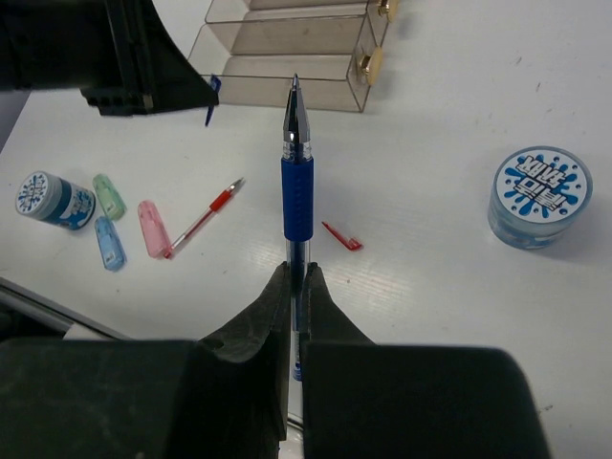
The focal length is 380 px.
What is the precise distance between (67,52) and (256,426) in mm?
273

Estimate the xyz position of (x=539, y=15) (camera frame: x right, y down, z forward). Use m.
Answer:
(0.235, -0.220, 0.387)

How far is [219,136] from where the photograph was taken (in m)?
0.495

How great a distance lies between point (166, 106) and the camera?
307mm

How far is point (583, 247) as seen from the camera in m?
0.313

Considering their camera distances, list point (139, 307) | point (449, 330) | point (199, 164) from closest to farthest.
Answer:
point (449, 330) → point (139, 307) → point (199, 164)

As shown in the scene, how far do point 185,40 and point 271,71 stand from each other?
18.7 cm

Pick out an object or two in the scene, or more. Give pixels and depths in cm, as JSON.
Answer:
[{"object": "blue pen", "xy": [296, 196], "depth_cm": 12.2}]

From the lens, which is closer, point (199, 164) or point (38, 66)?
point (38, 66)

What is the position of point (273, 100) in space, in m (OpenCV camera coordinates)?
(-0.050, -0.156, 0.466)

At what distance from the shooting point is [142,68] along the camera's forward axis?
0.892ft

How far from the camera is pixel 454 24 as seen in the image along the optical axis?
16.54 inches

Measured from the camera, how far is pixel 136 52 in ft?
0.875

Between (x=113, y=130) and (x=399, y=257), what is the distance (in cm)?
48.3

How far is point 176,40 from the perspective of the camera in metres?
0.588

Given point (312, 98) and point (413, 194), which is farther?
point (312, 98)

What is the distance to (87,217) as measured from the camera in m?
0.533

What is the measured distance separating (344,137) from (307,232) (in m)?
0.316
